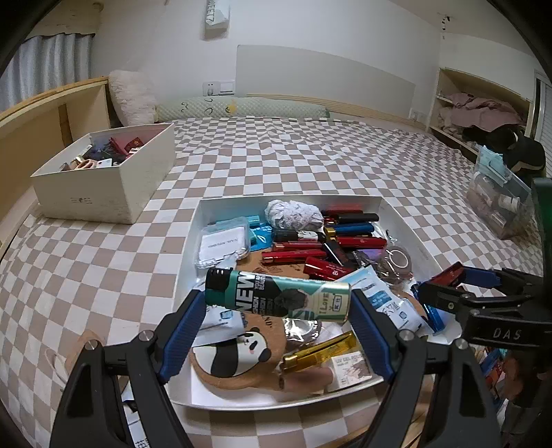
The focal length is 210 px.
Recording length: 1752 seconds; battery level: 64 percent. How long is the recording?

1752 seconds

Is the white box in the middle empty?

No, it's full of items

Tell me: the spot at 273,385 or the taller white box at 104,186, which is nearer the camera?

The spot at 273,385, I think.

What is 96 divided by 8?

12

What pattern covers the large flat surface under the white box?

It has a small checkered pattern of light and dark squares.

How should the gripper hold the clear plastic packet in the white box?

Gently, by one edge

What's the camera's distance to the point at 449,274, in m?

It's about 0.145 m away.

Can you tell how far the shallow white tray at 193,241 is from the camera, in m?

I'd estimate 0.259 m.

